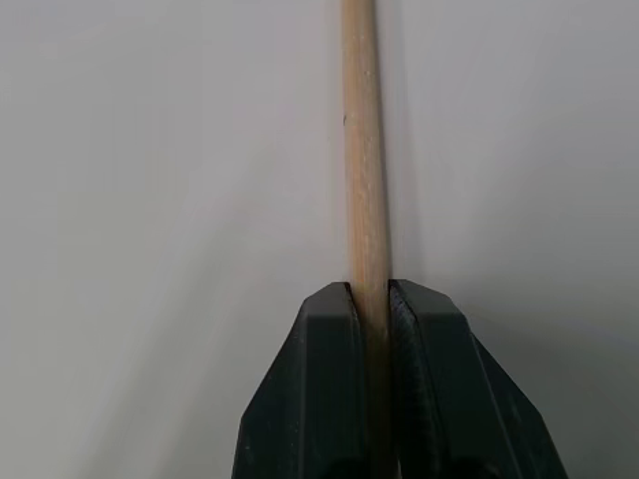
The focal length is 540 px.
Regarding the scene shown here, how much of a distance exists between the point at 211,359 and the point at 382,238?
0.129 feet

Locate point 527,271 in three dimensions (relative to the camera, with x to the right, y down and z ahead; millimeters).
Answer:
(41, 6, 105)

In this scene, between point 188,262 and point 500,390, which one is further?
point 188,262

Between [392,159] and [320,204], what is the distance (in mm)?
19

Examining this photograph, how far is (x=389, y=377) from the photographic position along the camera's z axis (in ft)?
0.28

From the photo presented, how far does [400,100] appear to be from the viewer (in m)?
0.12

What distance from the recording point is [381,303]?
94 millimetres

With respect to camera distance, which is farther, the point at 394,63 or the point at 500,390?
the point at 394,63

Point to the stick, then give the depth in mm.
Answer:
(357,121), 115 mm

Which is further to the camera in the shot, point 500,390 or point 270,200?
point 270,200

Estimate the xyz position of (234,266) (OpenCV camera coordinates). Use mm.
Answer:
(-17, 5, 107)

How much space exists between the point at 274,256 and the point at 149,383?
3.3cm

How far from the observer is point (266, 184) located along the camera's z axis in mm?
114

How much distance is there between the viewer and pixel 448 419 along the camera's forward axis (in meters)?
0.06

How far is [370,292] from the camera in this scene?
0.10 metres

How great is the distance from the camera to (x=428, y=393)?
0.210ft

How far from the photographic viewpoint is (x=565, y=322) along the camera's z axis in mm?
101
